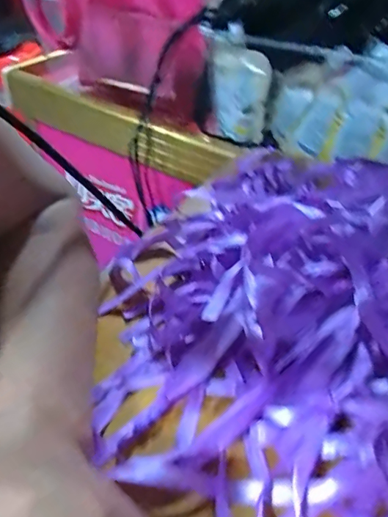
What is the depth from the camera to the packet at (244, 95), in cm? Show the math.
Edge pixels: (240, 45), (240, 142)
True size parallel to the image plane ≈ 12.2 cm
Size in pixels = 142 - 45 = 97 px
Focal length ≈ 460 px
Distance from the camera = focal length × true size / size in pixels = 460 × 12.2 / 97 = 57.9 cm
